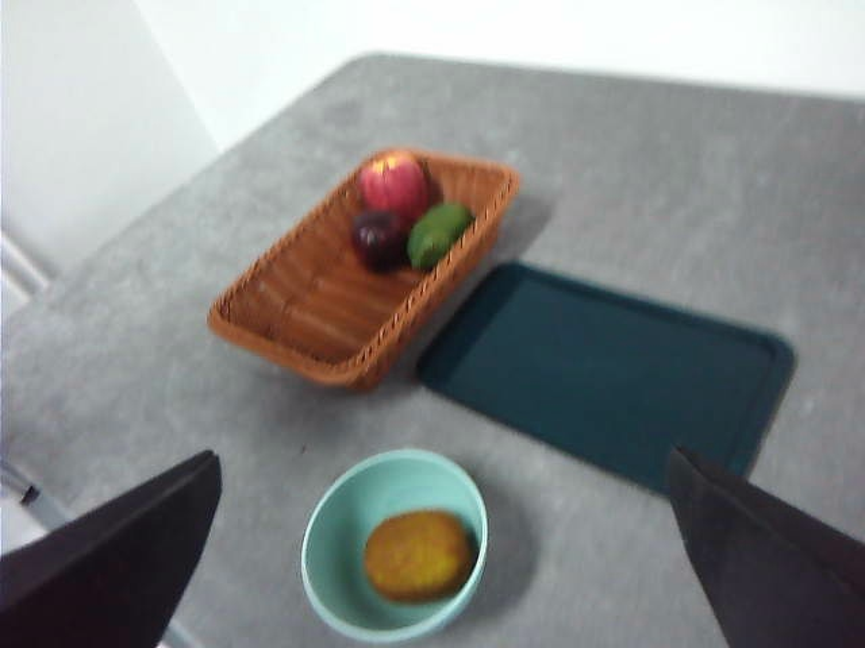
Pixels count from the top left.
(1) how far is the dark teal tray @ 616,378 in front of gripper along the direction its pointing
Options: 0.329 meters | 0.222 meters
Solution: 0.329 meters
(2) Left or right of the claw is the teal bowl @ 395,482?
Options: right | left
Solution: left
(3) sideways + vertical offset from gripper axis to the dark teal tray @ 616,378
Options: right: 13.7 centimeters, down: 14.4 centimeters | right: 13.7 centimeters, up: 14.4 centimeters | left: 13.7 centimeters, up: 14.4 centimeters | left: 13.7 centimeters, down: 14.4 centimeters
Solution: right: 13.7 centimeters, down: 14.4 centimeters
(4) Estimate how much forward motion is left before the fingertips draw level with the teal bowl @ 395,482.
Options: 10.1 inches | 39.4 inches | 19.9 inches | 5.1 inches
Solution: 10.1 inches
